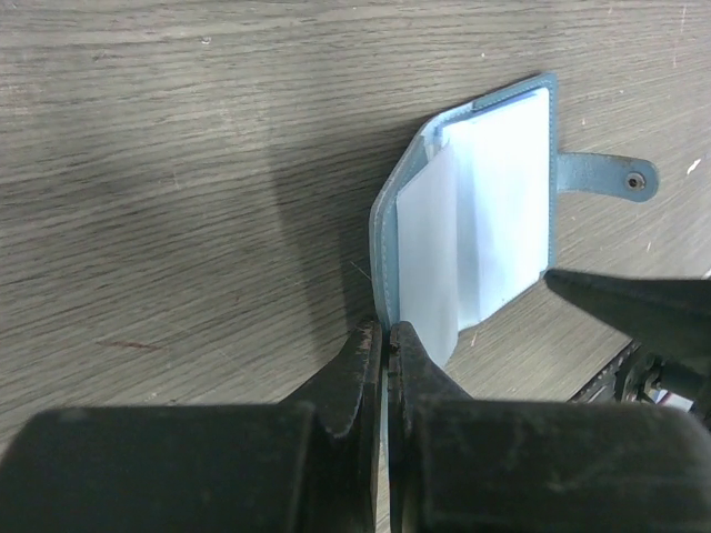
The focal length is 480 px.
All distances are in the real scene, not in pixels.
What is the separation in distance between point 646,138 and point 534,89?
0.158m

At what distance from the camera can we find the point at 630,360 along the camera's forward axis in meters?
0.425

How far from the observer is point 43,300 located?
0.381 feet

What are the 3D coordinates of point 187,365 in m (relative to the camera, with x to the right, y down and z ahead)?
(-0.049, 0.029, 0.145)

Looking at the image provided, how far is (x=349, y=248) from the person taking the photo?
0.563ft

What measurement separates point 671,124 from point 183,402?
1.213 feet

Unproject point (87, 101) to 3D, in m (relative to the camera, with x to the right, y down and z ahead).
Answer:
(-0.059, -0.037, 0.110)

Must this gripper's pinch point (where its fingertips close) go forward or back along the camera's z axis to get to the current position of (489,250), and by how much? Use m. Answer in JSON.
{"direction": "forward", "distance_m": 0.066}

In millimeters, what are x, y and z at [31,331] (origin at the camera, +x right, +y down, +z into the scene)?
(-75, 15, 116)

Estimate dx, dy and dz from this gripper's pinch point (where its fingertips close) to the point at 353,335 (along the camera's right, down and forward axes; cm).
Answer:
(-0.9, -0.1, -2.5)

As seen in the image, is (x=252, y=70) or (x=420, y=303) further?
(x=420, y=303)

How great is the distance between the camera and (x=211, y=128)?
0.423ft

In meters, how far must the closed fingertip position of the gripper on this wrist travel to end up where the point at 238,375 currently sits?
0.049

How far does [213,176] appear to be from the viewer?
0.133 m

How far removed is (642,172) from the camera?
0.728ft

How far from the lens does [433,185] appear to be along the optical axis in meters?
0.173

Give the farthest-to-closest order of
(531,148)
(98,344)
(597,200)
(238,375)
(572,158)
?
(597,200) > (572,158) > (531,148) > (238,375) > (98,344)

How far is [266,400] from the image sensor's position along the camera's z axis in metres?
0.168

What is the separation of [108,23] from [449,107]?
11.8 centimetres

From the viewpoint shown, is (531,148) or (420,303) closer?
(420,303)

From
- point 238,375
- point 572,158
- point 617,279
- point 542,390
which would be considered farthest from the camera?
point 542,390

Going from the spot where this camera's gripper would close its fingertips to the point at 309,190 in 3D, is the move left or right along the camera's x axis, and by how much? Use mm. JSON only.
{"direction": "left", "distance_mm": 23}

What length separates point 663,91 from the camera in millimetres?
309

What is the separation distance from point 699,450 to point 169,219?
0.124 metres

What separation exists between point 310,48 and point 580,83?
16.6cm

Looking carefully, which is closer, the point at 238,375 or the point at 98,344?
the point at 98,344

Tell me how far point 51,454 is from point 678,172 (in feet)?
1.495
